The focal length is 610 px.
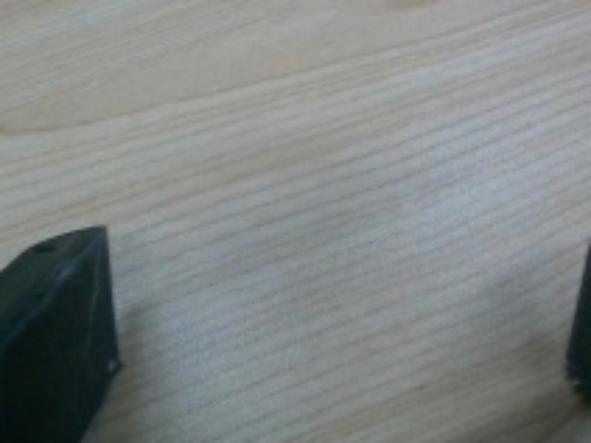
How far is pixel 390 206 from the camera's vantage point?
115mm

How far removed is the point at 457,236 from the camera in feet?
0.368

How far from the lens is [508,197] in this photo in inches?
4.59

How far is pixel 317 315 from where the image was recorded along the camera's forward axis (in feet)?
0.343

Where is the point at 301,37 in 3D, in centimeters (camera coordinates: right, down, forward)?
(0.1, -4.0, 13.6)

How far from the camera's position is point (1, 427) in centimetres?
6.1

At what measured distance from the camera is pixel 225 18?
0.455ft

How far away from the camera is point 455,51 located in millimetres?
135

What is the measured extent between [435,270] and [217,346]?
0.041 m

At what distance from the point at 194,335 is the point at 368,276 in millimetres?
32

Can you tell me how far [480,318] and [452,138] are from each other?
38 millimetres

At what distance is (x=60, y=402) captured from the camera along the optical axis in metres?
0.073

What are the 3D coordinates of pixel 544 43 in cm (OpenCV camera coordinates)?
(5.5, -3.9, 13.6)

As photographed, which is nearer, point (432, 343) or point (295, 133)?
point (432, 343)

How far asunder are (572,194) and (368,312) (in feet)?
0.155

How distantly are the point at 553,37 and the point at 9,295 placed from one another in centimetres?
12.3

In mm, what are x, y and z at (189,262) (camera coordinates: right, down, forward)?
(-19, 7, 109)

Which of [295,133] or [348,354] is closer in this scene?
[348,354]

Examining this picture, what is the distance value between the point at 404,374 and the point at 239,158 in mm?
52

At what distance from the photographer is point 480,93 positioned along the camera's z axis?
12.9 centimetres

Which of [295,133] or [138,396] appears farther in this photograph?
[295,133]
